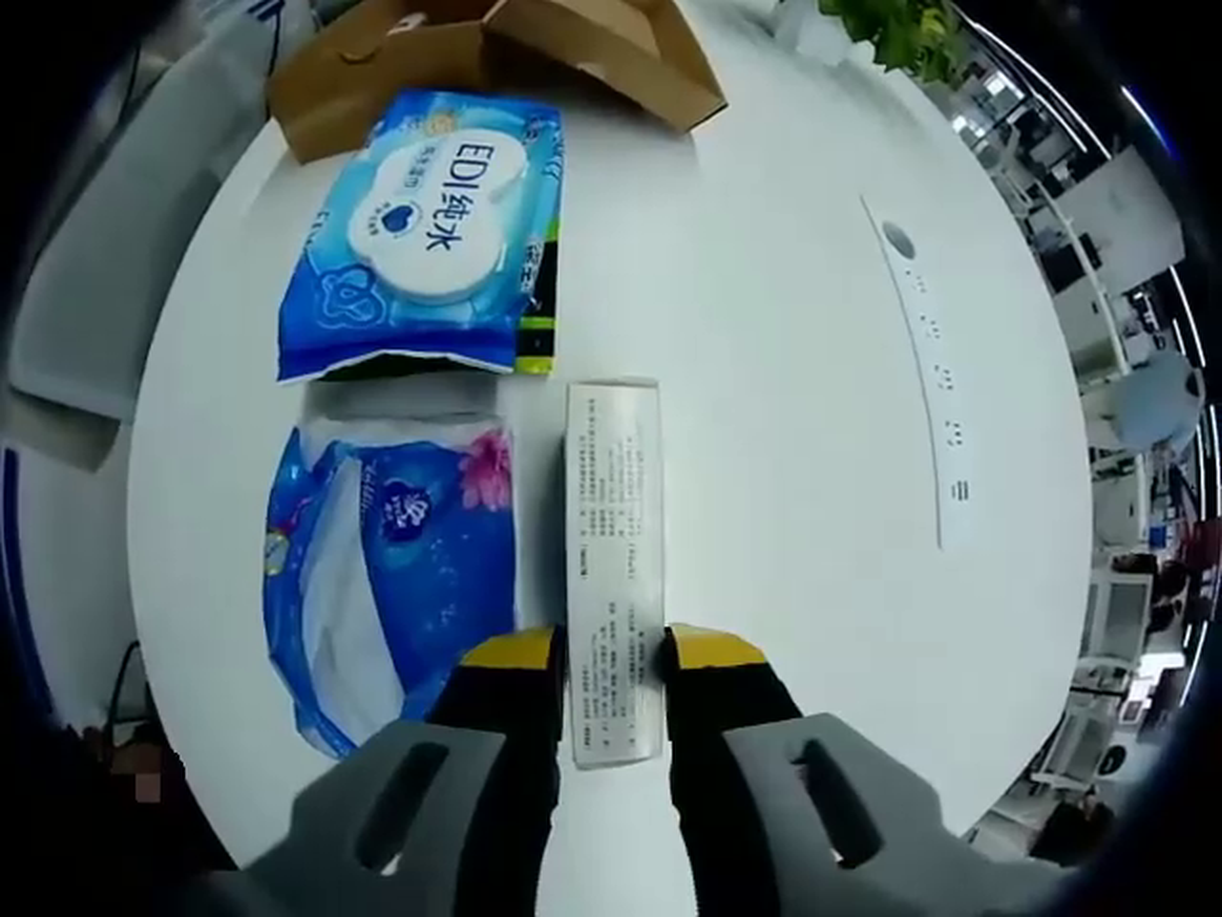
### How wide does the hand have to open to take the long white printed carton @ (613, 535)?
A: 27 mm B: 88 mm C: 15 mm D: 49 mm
A

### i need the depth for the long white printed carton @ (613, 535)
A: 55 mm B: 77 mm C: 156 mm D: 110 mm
D

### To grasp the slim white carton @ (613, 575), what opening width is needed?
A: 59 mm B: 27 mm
B

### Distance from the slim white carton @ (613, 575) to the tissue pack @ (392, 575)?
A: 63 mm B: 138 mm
A

